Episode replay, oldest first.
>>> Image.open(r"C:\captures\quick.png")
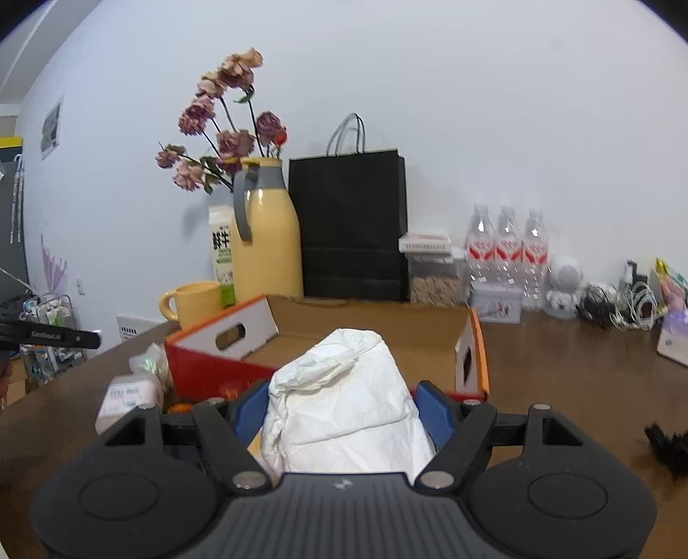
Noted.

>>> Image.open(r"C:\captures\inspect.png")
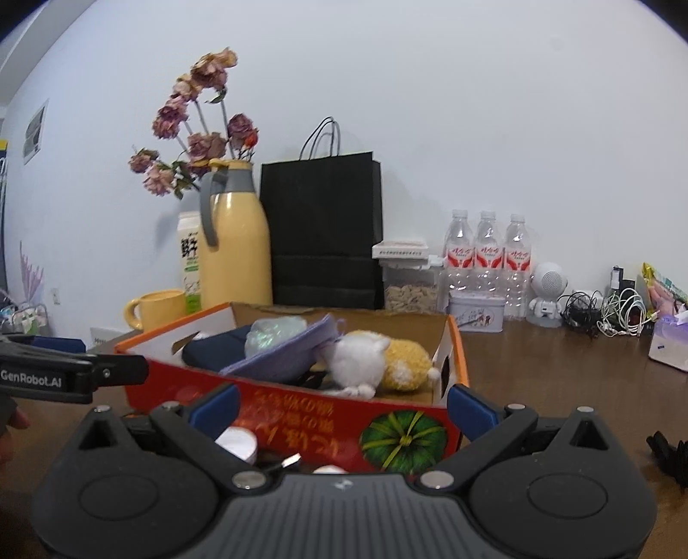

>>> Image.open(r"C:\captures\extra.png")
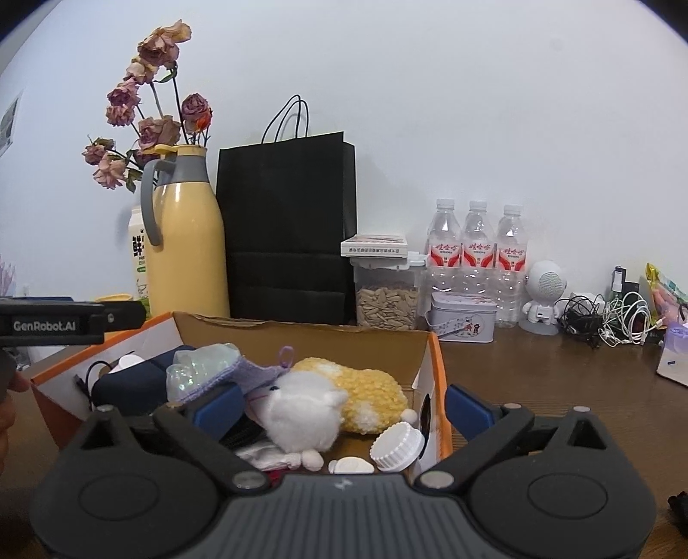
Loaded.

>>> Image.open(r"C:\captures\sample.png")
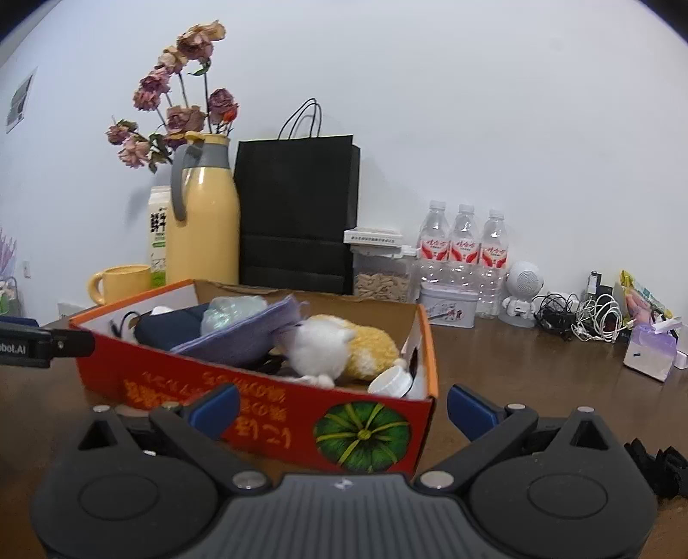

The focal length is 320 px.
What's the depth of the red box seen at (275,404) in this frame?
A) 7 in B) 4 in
A
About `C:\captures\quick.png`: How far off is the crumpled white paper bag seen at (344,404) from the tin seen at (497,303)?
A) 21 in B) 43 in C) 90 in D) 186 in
A
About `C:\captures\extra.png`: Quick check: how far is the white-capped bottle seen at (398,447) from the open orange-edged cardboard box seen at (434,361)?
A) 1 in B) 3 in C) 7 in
B
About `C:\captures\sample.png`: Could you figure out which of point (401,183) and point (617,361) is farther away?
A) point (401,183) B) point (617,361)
A
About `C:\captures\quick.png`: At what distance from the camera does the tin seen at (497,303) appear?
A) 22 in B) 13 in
A
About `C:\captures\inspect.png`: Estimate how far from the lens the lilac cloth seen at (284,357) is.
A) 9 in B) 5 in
A
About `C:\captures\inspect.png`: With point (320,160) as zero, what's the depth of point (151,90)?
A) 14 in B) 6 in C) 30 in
B
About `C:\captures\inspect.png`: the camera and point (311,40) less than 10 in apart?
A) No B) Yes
A
